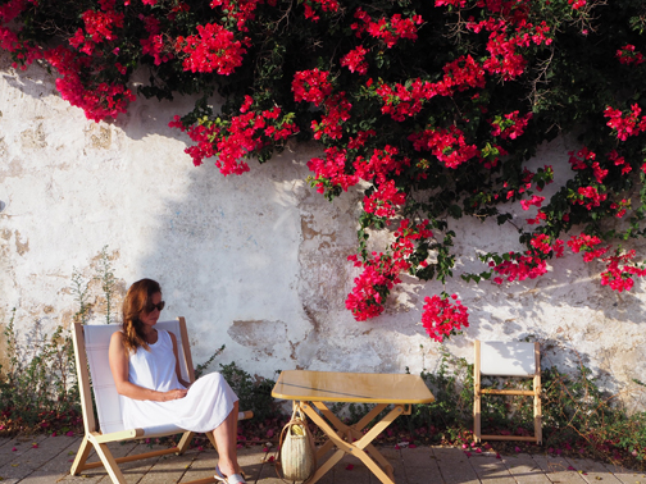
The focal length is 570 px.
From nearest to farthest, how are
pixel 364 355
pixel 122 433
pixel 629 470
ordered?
pixel 122 433
pixel 629 470
pixel 364 355

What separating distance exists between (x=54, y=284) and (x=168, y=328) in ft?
4.46

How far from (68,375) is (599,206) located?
4269mm

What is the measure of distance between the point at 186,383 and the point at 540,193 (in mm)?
2902

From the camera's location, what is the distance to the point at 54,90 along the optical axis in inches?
181

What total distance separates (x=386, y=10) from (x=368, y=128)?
822 millimetres

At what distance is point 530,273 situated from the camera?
164 inches

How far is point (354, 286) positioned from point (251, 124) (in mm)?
1446

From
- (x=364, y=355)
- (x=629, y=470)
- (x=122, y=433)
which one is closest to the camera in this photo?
(x=122, y=433)

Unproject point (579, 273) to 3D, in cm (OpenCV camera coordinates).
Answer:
(195, 24, 428)

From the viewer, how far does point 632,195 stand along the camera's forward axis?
423 centimetres

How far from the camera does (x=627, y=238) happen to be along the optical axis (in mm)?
4170

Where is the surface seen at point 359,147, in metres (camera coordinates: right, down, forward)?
(0.26, -0.68, 4.08)

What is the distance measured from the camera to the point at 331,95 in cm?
403

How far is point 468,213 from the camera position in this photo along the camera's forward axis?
4.28 m

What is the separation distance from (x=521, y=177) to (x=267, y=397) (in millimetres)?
2531

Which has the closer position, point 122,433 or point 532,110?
point 122,433

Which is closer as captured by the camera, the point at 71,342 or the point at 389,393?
the point at 389,393

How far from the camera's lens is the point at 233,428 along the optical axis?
327cm

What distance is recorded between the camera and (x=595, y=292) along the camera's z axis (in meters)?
4.26

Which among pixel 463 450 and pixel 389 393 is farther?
pixel 463 450

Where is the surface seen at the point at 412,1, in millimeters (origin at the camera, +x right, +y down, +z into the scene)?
(603, -1624, 3848)

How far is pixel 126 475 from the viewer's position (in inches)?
138
